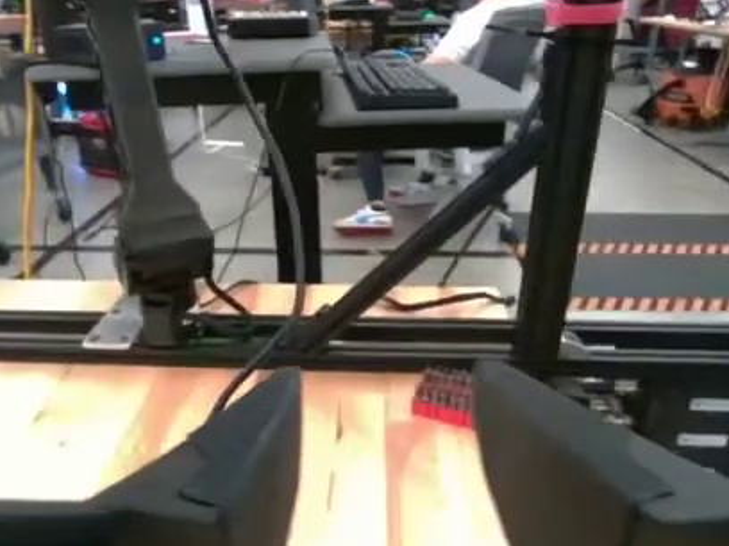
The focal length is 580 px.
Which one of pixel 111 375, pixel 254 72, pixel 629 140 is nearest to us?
pixel 111 375

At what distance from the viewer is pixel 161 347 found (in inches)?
22.35

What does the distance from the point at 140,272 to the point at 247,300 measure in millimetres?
173

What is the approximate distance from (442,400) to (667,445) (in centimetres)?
25.2

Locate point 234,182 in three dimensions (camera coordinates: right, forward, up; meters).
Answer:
(-0.745, 3.299, 0.515)

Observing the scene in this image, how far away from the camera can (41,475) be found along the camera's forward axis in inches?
17.07

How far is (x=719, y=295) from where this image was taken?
2.225 metres

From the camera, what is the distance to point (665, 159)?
392.3cm

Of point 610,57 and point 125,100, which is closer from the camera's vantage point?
point 610,57

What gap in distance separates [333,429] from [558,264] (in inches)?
9.44

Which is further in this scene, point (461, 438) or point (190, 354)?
point (190, 354)

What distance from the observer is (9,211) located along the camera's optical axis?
109.93 inches

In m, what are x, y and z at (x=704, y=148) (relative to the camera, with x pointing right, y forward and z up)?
(2.308, 4.070, 0.842)

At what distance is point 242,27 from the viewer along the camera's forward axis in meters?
1.169

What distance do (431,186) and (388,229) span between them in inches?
20.61

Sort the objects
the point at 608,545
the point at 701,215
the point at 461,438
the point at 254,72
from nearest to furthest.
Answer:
the point at 608,545, the point at 461,438, the point at 254,72, the point at 701,215

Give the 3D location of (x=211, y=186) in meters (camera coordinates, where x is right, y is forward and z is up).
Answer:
(-0.863, 3.235, 0.486)

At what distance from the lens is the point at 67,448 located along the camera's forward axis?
0.461 meters

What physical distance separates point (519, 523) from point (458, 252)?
2572 mm

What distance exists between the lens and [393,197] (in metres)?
2.927

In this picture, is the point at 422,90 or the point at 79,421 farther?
the point at 422,90

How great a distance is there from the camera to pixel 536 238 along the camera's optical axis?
1.659ft

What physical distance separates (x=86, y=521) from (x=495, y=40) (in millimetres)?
2288
